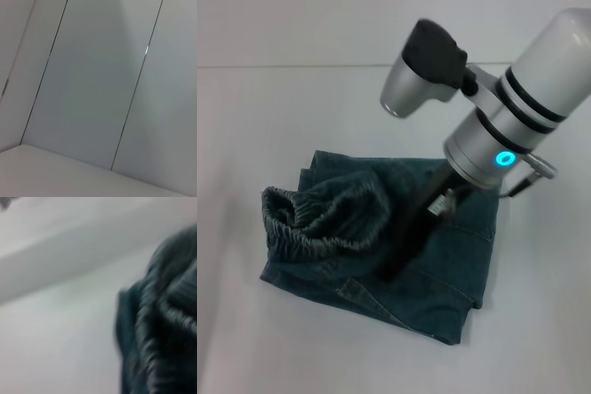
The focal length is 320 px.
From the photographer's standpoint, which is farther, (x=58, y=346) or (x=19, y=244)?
(x=19, y=244)

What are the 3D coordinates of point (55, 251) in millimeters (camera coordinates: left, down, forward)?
(48, -50, 360)

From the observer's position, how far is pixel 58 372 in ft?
0.953

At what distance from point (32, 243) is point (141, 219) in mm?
128

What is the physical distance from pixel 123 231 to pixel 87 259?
47mm

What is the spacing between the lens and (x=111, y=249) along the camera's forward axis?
13.33 inches

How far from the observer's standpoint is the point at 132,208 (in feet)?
1.166

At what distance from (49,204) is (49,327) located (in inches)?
6.51

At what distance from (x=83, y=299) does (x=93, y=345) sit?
51 mm

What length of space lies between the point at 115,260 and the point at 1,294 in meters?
0.131

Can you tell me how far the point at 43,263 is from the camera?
35.7 cm

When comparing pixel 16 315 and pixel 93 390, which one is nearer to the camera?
pixel 93 390

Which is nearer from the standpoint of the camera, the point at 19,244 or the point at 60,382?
the point at 60,382

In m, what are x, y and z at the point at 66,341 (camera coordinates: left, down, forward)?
(0.030, 0.043, 0.302)

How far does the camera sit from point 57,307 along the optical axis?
32.5cm

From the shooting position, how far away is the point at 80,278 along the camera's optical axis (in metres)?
0.333

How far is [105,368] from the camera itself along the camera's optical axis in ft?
0.918

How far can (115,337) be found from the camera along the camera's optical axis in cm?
28.8

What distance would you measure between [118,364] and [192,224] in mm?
154

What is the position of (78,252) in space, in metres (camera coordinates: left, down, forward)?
(0.021, -0.047, 0.350)

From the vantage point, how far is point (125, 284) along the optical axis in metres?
0.313
